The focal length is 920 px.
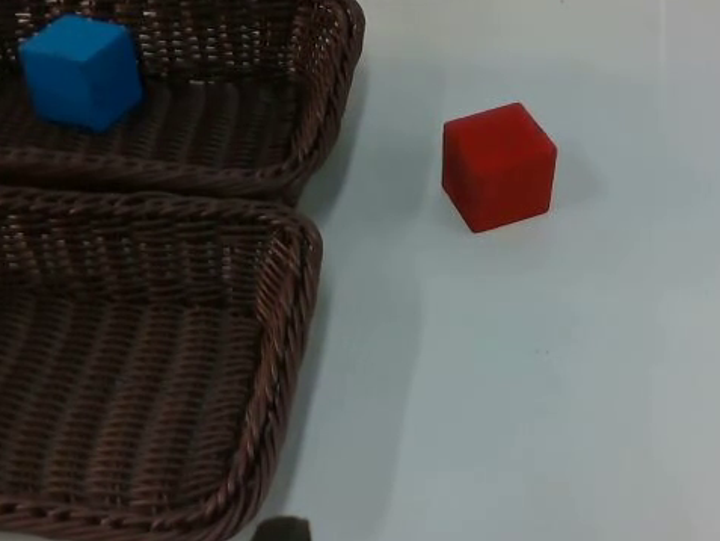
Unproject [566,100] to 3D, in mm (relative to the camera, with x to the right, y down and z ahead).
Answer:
(138, -113, 625)

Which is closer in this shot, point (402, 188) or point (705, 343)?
point (705, 343)

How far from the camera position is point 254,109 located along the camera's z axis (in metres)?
0.610

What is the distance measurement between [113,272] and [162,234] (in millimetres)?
39

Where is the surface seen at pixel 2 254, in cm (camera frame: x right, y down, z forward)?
(-19.5, -0.8, 50.6)

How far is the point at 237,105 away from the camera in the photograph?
2.019 ft

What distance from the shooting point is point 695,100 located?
2.024 feet

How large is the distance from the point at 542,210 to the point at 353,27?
0.533ft

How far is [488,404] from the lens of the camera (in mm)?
458

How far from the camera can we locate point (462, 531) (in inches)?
16.17

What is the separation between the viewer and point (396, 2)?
2.372ft

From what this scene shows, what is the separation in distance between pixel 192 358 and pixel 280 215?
0.087 metres

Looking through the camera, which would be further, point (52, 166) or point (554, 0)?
point (554, 0)

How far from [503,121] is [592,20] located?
0.655 feet

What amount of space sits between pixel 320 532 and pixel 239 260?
14.9 cm

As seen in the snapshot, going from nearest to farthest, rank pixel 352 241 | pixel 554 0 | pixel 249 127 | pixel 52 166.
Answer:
pixel 52 166
pixel 352 241
pixel 249 127
pixel 554 0

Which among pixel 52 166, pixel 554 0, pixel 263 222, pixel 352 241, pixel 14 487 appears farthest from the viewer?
pixel 554 0

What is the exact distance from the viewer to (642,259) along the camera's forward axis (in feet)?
1.711

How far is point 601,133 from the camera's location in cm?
60.0

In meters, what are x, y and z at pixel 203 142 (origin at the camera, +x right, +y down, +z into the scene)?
(-0.099, -0.081, 0.589)

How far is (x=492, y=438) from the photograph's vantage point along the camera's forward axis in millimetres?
444

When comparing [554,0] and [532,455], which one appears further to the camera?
[554,0]

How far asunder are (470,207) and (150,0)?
0.855 ft
